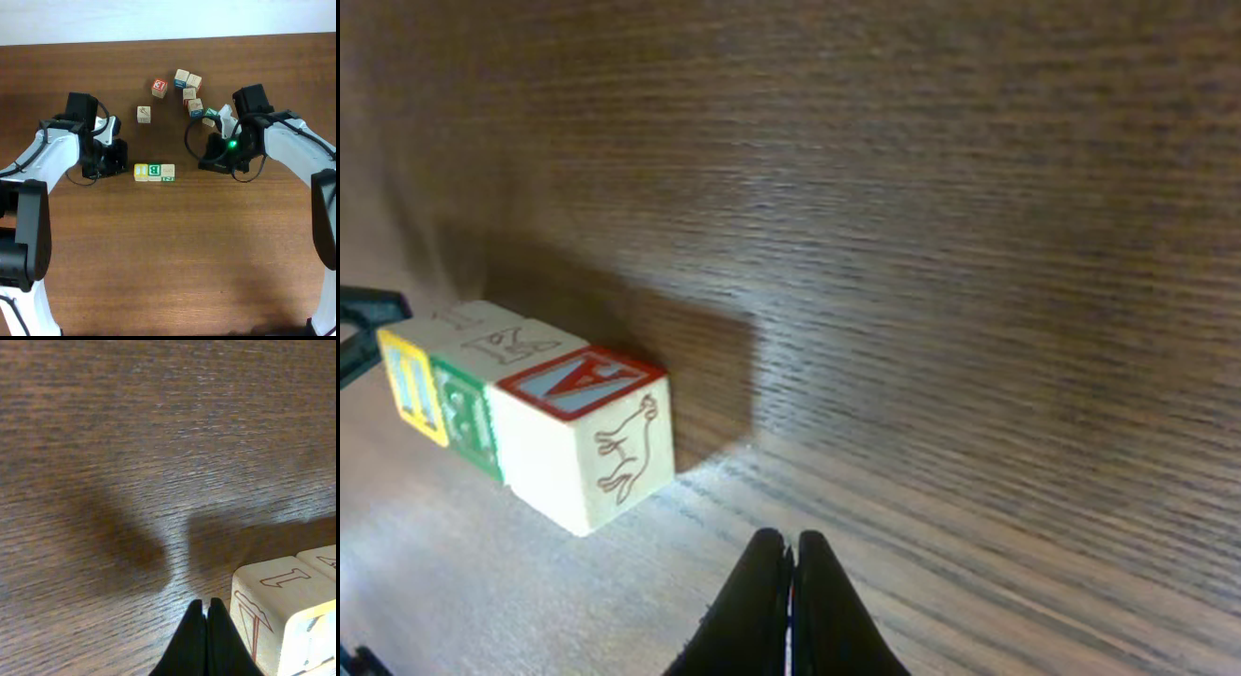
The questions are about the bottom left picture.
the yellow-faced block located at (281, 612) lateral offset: Right by 23 millimeters.
